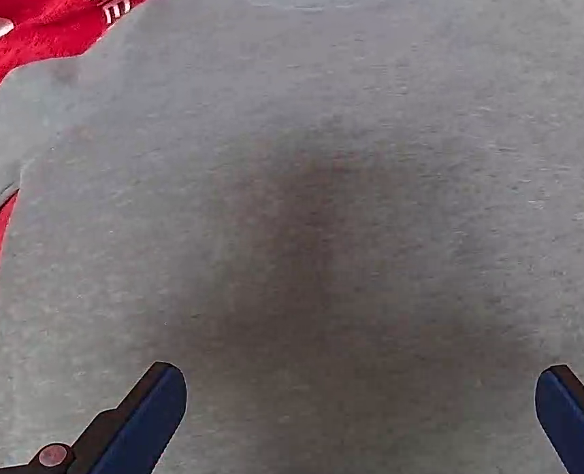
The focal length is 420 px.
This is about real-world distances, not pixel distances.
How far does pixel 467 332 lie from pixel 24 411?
216mm

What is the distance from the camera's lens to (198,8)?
10.85 inches

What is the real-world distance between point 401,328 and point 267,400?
60 millimetres

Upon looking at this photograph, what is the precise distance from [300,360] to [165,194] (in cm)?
10.2

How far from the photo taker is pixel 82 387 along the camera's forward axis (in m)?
0.17

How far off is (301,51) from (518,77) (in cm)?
12.2

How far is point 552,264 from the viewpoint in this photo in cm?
15.5

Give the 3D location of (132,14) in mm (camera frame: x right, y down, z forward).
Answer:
(-136, -178, 291)

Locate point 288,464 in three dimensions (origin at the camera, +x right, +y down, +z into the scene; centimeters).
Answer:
(-0.4, 8.7, 14.5)

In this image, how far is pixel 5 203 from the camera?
9.90 inches

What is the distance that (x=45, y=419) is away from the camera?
0.551 ft

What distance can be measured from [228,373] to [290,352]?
0.088 feet

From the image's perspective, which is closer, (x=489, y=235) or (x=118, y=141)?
(x=489, y=235)

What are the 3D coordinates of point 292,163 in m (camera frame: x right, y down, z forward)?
(0.000, -0.034, 0.191)

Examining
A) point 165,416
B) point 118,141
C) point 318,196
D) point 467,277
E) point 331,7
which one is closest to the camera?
point 165,416

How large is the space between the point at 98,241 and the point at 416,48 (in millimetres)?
198

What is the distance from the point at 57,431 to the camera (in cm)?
16.5

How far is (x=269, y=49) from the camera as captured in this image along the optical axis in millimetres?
228

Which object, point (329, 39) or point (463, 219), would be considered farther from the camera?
point (329, 39)

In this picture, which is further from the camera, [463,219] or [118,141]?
[118,141]

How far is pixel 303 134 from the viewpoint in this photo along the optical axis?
0.20 metres

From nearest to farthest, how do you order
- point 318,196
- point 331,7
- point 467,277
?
point 467,277, point 318,196, point 331,7

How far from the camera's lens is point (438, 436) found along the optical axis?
139 mm
